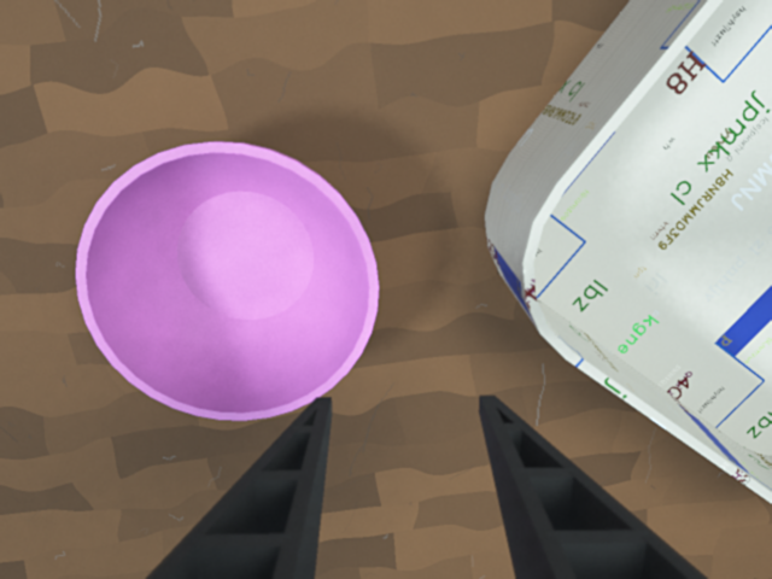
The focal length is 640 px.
Q1. Should the hand be moved left or right to match up with the bowl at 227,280? Use a full sentence.
A1. To line up with the bowl, the gripper must shift left.

Q2. Lining up with the spot at 510,87 — what's the left/right and up/down move for the gripper in cm? A rough figure will do. Use a full sentence.
A2. Lining the jaws up with the spot at 510,87 requires a translation of 4 cm to the right and 8 cm up.

Q3. The spot at 641,62 is to the right of the end effector, true? (Y/N)
A3. Y

Q4. Operator question: is the spot at 338,227 on the right of the gripper? (Y/N)
A4. N

